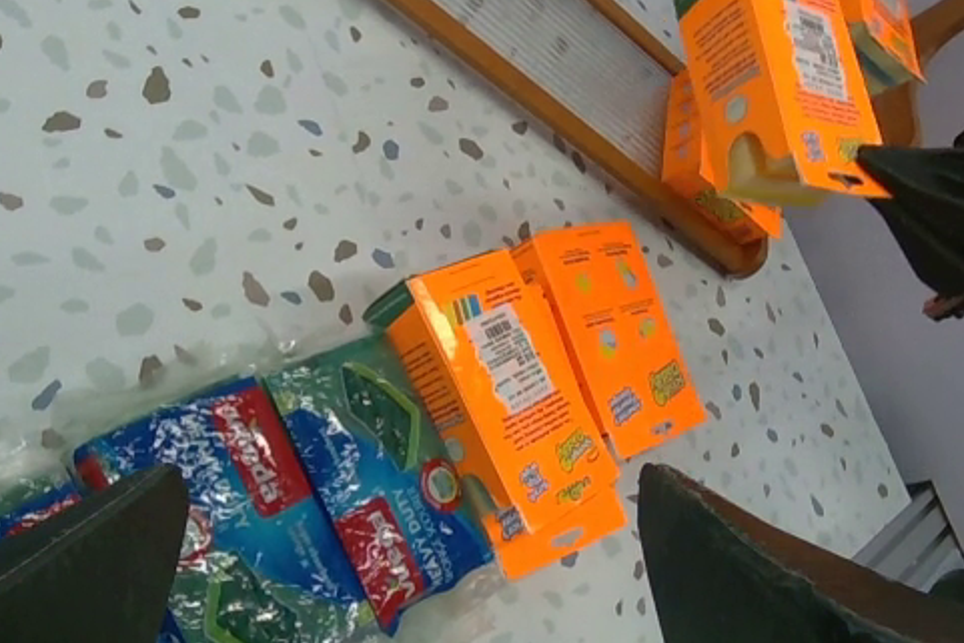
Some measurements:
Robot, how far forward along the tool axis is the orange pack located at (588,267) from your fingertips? ~301 millimeters
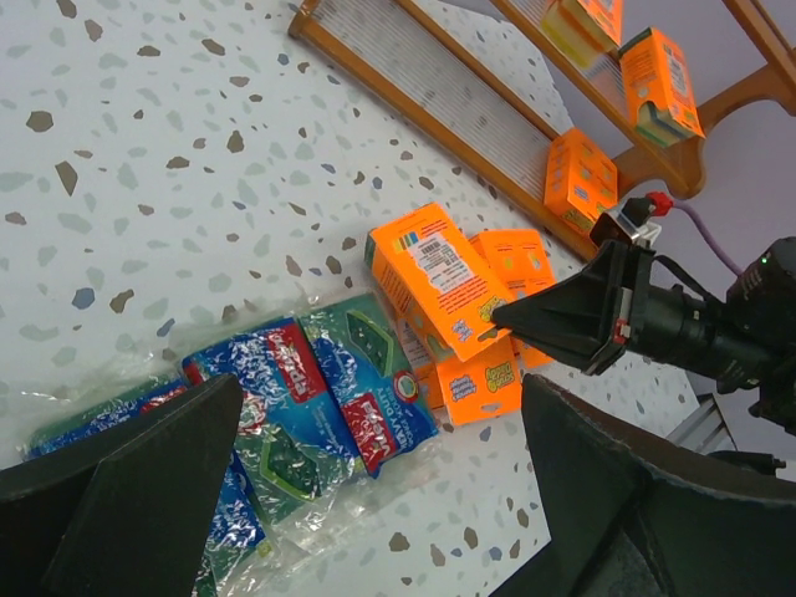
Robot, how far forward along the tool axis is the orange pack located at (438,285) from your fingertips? ~189 millimeters
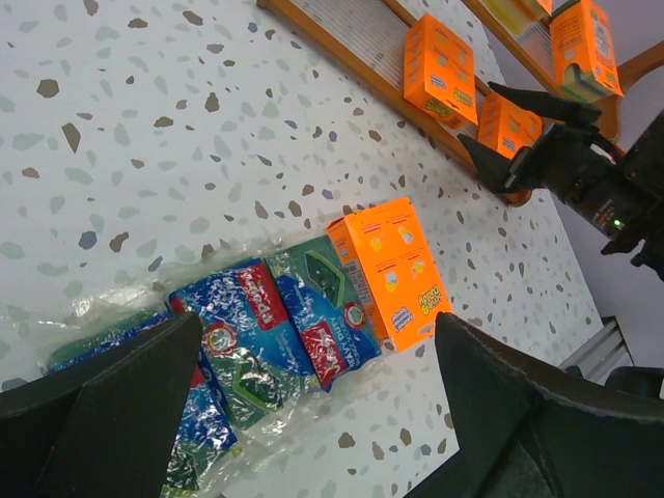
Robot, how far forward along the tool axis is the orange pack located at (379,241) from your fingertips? ~217 millimeters
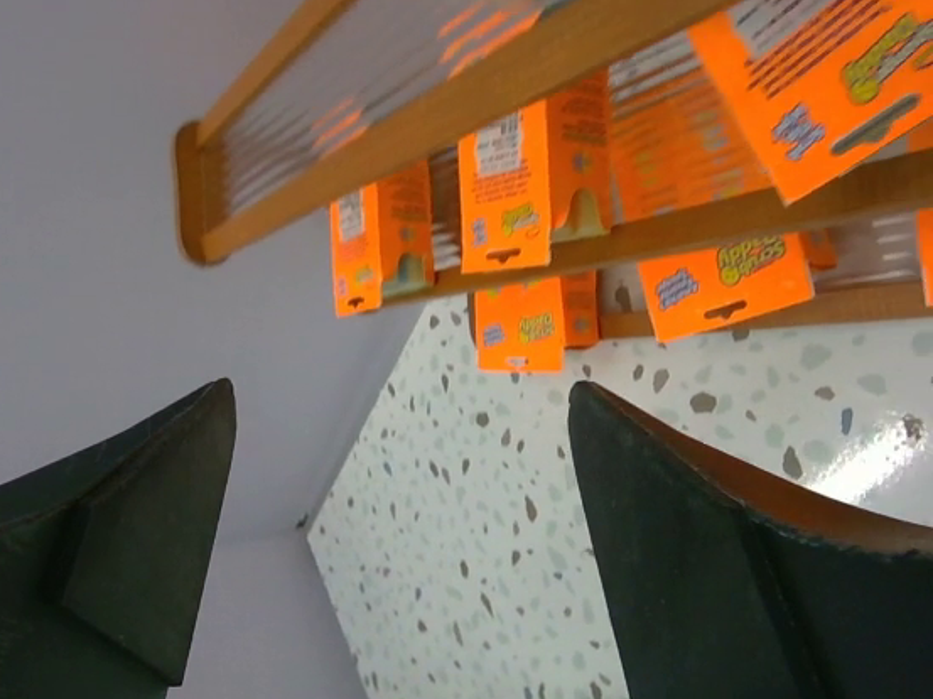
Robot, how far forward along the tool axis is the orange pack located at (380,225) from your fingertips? ~255 millimeters
